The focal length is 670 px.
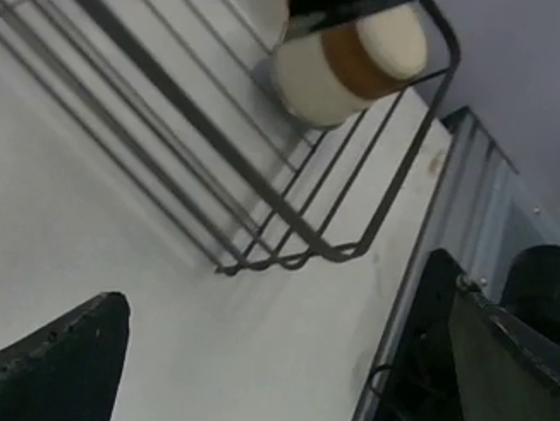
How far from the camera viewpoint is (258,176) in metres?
0.307

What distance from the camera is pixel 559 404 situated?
91 mm

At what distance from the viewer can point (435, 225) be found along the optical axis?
58.4 cm

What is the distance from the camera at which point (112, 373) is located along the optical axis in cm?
14.7

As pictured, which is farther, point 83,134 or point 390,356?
point 390,356

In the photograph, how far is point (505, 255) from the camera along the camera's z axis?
648 millimetres

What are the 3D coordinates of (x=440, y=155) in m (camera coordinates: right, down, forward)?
(0.156, -0.053, 0.644)

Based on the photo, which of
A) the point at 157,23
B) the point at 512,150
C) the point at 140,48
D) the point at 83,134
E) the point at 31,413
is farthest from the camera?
the point at 512,150

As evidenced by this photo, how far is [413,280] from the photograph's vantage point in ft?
1.757

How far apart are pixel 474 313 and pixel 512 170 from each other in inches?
24.65

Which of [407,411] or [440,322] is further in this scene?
[440,322]

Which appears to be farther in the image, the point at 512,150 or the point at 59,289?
the point at 512,150

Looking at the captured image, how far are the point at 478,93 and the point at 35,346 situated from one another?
2.066 ft

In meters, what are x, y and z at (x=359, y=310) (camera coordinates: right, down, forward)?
(0.059, 0.073, 0.487)

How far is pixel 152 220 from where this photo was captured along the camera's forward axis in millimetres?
392

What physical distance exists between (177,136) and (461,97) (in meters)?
0.374

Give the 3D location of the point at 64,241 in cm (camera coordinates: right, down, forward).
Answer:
(-11.1, 1.6, 35.2)

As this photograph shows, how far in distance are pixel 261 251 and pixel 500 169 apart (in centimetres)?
36.7

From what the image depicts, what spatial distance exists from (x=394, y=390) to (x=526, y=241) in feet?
0.993

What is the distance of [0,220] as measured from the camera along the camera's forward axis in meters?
0.333

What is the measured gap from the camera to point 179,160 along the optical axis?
41.9 centimetres

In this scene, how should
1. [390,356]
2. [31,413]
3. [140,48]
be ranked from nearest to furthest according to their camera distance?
1. [31,413]
2. [140,48]
3. [390,356]

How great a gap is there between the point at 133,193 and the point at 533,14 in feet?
1.385
